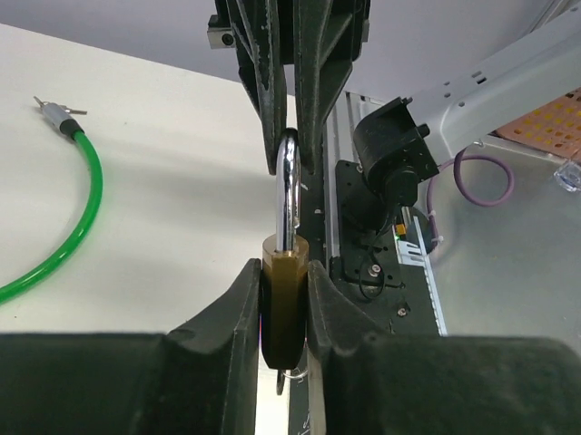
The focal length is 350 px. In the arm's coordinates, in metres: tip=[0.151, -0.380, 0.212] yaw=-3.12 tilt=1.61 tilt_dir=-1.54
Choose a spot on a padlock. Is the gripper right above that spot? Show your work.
Padlock: pixel (285, 249)
Where the gripper would land: (283, 267)
Offset right in the picture ≈ -0.005 m
Offset up in the picture ≈ -0.014 m (as if seen from straight overhead; perspective puts the point's pixel above the landing spot)
Picture right, in the arm's axes = (cos(yaw), sin(yaw)) = (cos(-3.12), sin(-3.12)) = (-1.000, -0.022)
Picture up, in the arm's axes = (-sin(yaw), cos(yaw)) = (0.022, -1.000)
Move = offset right × picture right + offset up × picture up = -0.005 × (-1.000, -0.022) + (-0.014) × (0.022, -1.000) = (0.005, 0.014) m
Goal = tip + move = (0.151, -0.380) + (0.005, 0.014) = (0.156, -0.366) m
Distance to move = √(0.005² + 0.014²) = 0.015 m
Lined up (within 0.02 m)? 0.015 < 0.02, so yes
